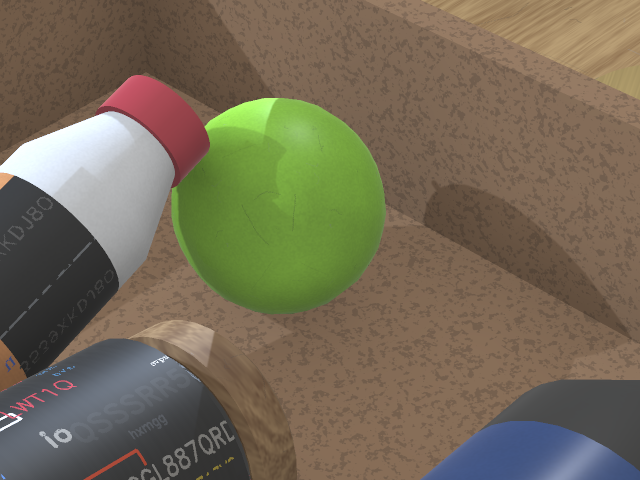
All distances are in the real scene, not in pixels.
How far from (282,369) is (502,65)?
10.8cm

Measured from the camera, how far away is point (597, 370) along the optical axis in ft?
1.42

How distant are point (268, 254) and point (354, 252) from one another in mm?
26

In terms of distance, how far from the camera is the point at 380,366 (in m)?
0.43

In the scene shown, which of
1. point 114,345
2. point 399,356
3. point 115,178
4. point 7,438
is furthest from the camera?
point 399,356

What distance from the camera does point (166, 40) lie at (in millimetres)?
528

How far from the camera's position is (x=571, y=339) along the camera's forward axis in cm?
44.2

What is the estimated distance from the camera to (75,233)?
14.56 inches

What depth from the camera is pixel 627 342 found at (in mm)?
441

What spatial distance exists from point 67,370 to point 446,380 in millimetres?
134

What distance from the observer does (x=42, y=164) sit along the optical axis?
1.233 ft

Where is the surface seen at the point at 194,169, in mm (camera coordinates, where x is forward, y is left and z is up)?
(417, 35, 20)

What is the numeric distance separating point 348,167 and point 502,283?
0.08 m

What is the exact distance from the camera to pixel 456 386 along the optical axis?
42.6cm

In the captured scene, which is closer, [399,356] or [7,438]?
[7,438]

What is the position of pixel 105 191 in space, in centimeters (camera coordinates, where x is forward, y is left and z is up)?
(37.5, 5.4, 1.2)

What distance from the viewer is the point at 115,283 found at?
384mm

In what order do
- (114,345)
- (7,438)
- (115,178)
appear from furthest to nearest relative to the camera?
(115,178) > (114,345) > (7,438)

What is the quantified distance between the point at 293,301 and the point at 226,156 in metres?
0.05

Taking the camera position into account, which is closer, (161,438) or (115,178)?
(161,438)

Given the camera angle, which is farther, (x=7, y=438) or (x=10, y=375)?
(x=10, y=375)

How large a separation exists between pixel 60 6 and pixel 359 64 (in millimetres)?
107

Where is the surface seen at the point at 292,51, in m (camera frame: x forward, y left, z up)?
(0.484, 0.009, 0.062)
